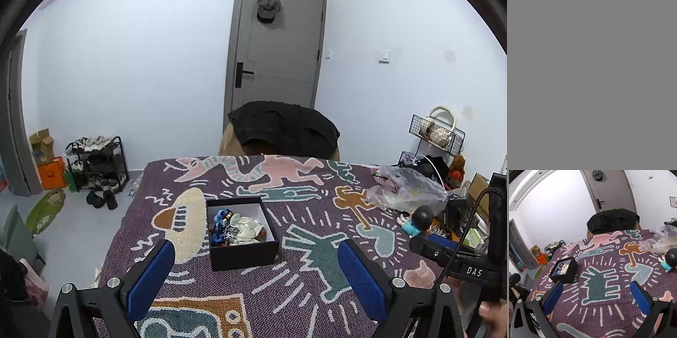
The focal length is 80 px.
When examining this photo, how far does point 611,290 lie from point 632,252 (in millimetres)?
212

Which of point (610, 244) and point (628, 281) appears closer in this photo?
point (628, 281)

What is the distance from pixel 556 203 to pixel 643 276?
6.730 feet

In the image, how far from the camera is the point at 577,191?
51.16 inches

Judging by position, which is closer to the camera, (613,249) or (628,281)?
(628,281)

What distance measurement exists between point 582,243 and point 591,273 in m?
0.316

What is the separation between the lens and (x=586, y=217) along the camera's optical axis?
1.649 m

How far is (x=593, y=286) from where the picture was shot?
0.268m

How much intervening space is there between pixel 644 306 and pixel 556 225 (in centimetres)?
211.4

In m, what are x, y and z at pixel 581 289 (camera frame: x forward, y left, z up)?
(0.276, 0.043, -0.130)

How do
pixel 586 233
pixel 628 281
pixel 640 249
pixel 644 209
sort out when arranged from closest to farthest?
pixel 628 281, pixel 640 249, pixel 644 209, pixel 586 233

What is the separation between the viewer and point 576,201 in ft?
4.711

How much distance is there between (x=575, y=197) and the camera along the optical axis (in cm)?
137.4

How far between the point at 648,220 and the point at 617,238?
3.468ft

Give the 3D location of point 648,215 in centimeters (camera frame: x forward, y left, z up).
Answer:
(96.7, -90.2, 67.0)

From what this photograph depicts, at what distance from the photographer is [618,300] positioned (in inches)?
7.57

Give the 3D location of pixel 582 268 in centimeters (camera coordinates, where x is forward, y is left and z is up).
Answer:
(37.2, 4.8, -6.9)

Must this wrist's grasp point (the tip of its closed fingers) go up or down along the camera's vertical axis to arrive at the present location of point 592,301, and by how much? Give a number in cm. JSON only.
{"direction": "down", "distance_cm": 10.3}

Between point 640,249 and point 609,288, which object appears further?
point 640,249

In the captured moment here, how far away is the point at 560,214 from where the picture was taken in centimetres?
161.8

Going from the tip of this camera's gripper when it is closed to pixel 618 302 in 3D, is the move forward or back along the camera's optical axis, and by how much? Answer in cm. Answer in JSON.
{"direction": "forward", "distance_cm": 5.9}

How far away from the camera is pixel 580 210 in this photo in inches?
61.51

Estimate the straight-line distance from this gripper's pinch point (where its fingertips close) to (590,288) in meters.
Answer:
0.161

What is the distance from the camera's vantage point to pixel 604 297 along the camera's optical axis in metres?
0.218

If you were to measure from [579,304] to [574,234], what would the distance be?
184.8cm

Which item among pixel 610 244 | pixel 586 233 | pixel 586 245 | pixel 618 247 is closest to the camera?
pixel 618 247

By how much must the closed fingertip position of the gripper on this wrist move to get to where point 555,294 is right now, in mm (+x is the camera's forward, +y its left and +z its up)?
(-46, 53, -4)
